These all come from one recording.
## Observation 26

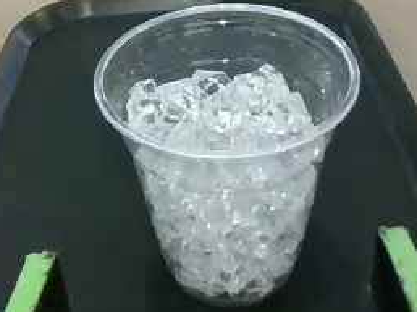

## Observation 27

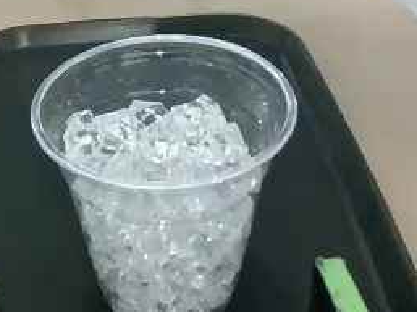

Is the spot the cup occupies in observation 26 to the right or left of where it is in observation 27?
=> Right.
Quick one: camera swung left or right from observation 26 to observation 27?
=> Right.
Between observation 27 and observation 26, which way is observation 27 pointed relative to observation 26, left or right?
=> Right.
